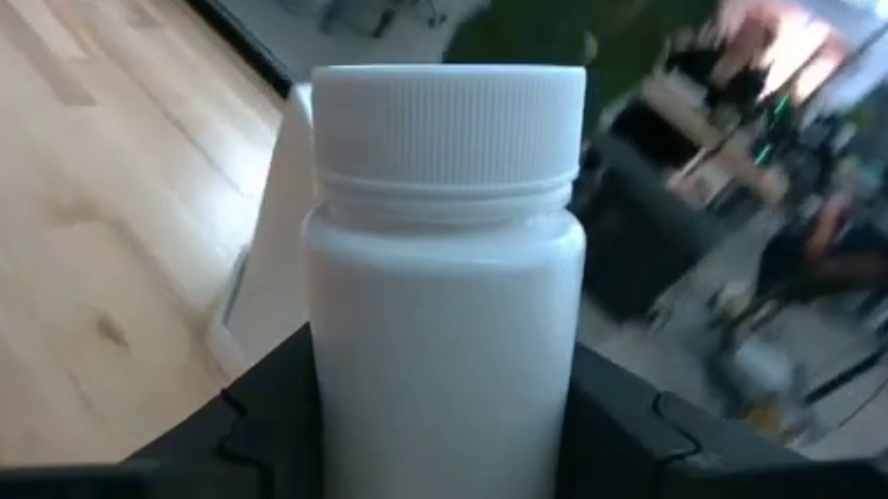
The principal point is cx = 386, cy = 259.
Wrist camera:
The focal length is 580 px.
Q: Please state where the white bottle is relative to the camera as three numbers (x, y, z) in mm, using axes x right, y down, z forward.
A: (8, -2, 69)
